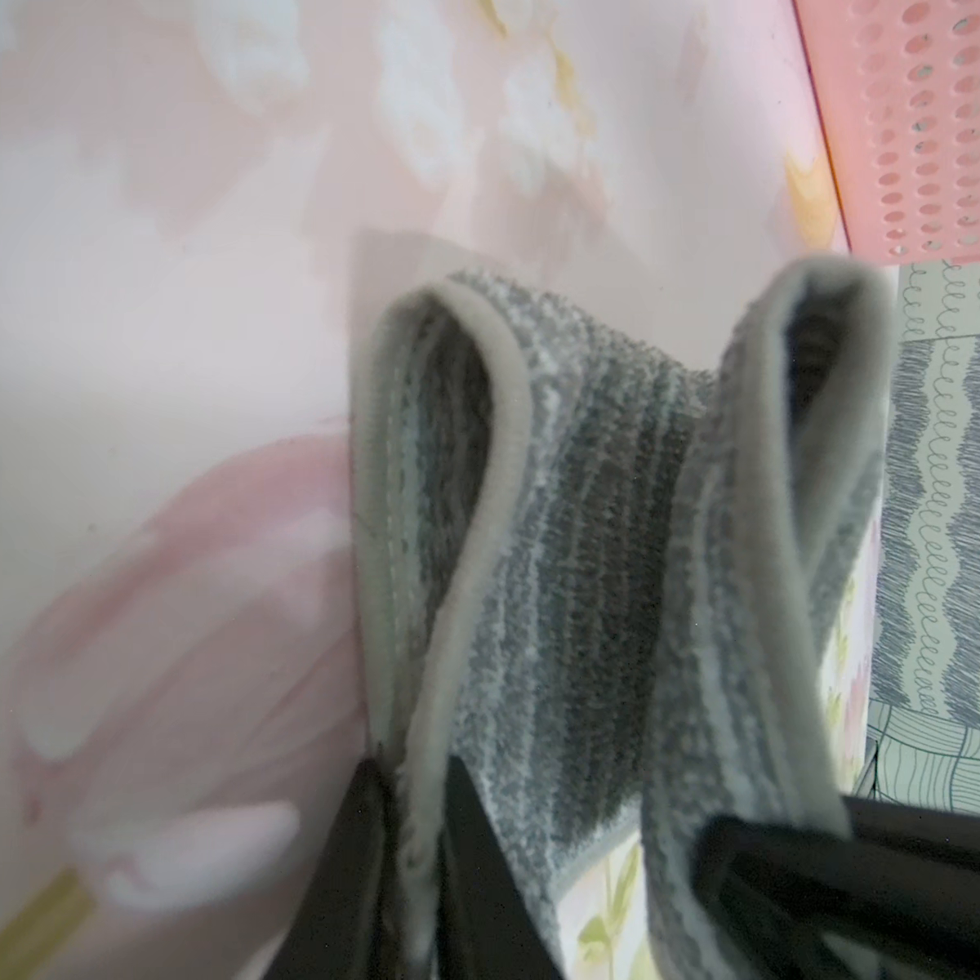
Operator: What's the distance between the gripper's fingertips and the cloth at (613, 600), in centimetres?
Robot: Roughly 5.3 cm.
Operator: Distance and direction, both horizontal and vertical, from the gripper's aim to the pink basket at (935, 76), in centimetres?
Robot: Move 23.6 cm to the right and 12.8 cm up to align with the pink basket.
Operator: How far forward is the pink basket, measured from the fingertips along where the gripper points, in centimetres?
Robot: The pink basket is 23.5 cm ahead.
